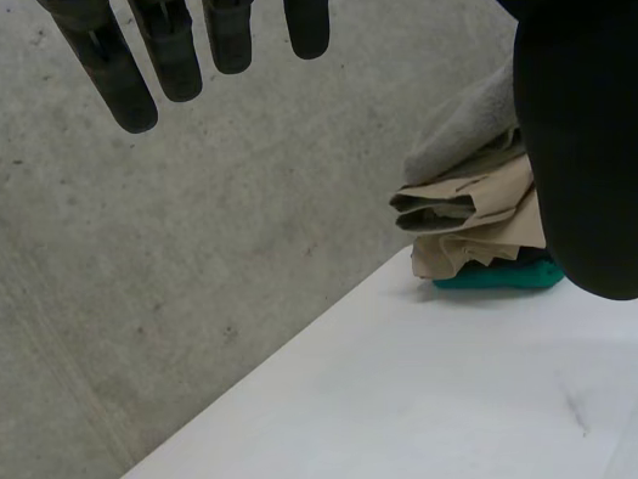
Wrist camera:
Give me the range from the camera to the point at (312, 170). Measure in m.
0.885
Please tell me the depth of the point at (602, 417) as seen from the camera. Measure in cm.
35.0
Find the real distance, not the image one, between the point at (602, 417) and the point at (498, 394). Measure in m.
0.090
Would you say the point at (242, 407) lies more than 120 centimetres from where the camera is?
no
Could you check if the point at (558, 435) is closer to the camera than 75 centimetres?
yes
